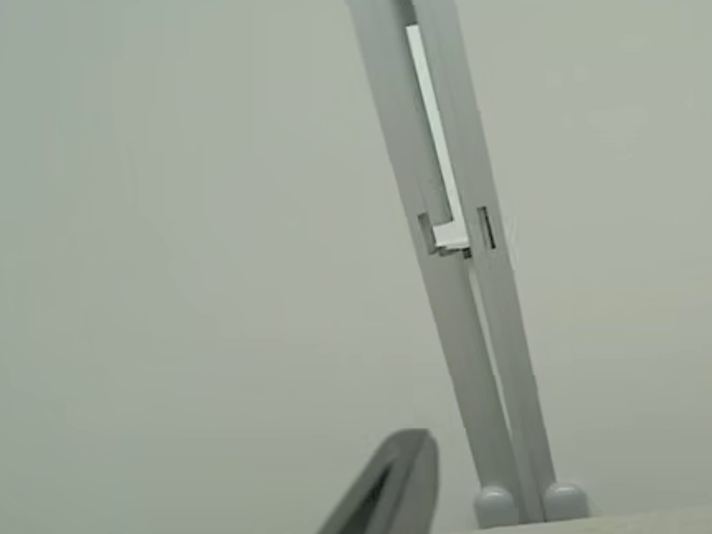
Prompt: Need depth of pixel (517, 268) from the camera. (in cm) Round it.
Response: 70cm.

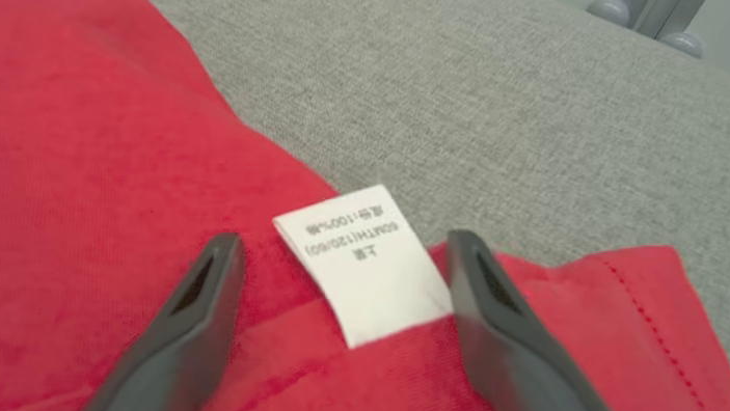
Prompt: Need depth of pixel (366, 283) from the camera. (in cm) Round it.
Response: 10cm.

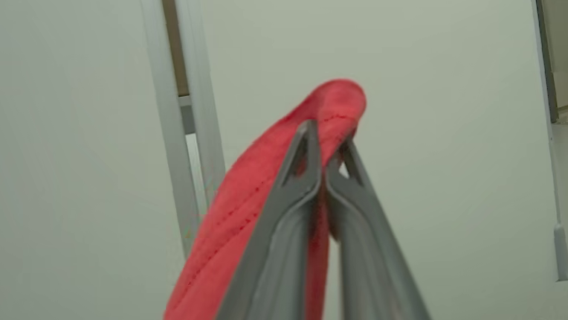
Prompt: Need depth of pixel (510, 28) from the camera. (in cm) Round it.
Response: 91cm.

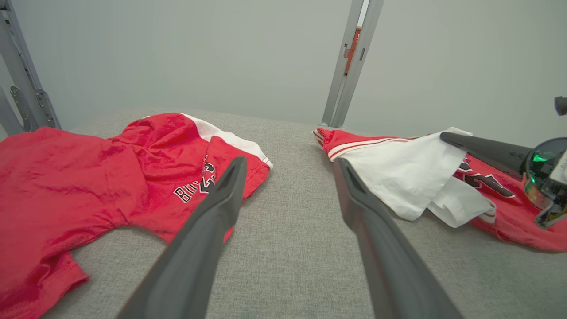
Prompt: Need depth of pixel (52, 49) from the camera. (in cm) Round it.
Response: 64cm.

